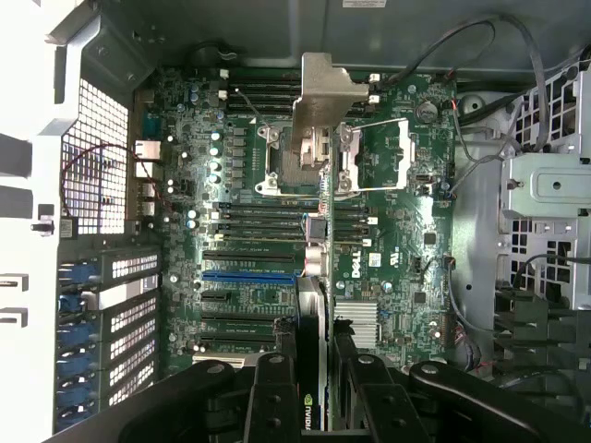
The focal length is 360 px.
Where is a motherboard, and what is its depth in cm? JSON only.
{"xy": [238, 225], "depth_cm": 35.6}
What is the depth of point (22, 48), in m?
0.39
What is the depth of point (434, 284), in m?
0.35
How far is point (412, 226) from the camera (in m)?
0.35
